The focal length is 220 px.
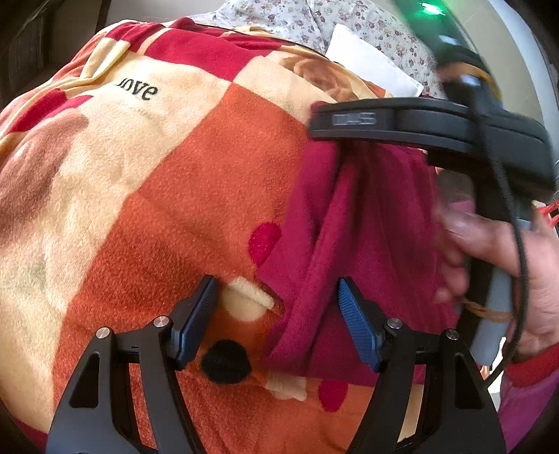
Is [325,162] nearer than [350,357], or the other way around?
[350,357]

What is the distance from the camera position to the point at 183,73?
0.150 meters

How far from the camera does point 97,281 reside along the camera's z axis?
0.080m

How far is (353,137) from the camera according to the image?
0.094 metres

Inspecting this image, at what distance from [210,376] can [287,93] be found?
0.227 metres

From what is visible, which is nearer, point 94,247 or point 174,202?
point 94,247

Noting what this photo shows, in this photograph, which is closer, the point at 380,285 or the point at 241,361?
the point at 241,361

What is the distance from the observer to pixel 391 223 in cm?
16.5

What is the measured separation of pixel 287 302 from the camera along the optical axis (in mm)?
121

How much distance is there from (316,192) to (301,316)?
8.0 centimetres

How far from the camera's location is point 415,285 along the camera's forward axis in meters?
0.155

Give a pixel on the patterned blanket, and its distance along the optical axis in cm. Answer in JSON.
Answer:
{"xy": [174, 182], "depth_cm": 12.2}

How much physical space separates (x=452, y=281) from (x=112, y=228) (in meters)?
0.200

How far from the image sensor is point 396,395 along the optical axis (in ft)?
0.133

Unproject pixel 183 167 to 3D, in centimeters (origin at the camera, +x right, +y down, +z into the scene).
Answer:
(-6.1, -4.0, 12.8)

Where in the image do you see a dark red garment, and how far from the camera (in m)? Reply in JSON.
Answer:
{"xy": [367, 244], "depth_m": 0.139}

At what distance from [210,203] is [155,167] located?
0.145 ft

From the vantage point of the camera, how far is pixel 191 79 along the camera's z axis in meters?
0.151

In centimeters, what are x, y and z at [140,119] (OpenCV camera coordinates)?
(-10.0, -8.1, 12.1)
